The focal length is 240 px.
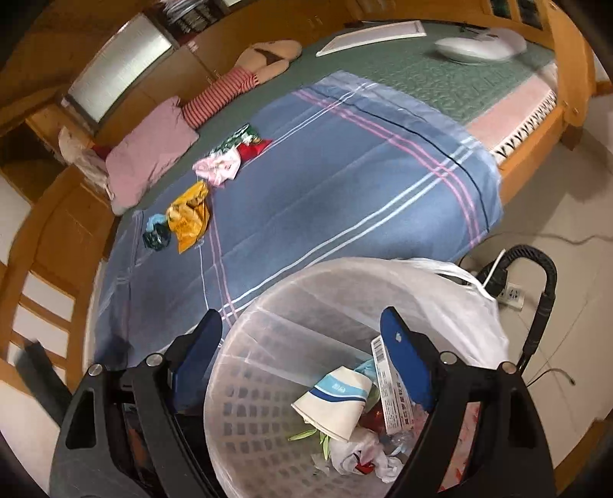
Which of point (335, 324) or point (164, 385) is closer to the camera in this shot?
point (164, 385)

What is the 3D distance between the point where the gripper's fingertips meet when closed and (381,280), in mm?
81

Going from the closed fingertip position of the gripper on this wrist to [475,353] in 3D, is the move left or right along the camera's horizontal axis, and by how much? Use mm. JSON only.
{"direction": "right", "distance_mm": 104}

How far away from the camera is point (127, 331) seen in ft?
1.34

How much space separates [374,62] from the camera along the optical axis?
0.51 meters

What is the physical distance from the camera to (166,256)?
0.46 meters

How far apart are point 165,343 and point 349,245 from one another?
0.33 metres

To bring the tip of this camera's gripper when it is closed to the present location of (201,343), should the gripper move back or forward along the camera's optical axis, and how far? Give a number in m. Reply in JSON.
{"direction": "back", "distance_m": 0.042}

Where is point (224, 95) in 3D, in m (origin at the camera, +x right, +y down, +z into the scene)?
(-0.380, -0.736, 0.911)

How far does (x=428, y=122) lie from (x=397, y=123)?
0.05m

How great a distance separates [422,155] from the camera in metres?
0.27

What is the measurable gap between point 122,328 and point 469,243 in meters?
0.71

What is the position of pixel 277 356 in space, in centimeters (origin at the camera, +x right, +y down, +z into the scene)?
(-3.1, 12.5, 25.6)

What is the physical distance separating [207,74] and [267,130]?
3.444ft

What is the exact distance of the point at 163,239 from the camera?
46.4cm

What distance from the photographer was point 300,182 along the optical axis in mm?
354

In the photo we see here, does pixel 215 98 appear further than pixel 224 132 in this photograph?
Yes

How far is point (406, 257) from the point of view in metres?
0.25

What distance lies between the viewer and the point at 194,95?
1108 mm

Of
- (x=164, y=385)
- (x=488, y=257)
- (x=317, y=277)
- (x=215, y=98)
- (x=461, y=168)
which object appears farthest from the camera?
(x=215, y=98)

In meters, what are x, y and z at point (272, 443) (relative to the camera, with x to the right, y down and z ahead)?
(-0.039, 0.240, 0.215)

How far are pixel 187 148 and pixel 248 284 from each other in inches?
31.84

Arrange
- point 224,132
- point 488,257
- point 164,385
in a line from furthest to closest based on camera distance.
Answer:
point 224,132
point 488,257
point 164,385

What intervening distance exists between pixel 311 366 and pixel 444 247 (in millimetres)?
225

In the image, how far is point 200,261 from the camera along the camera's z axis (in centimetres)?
37.9

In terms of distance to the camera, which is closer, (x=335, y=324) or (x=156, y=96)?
(x=335, y=324)

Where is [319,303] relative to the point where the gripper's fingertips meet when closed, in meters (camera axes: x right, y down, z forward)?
(0.015, 0.019, 0.106)
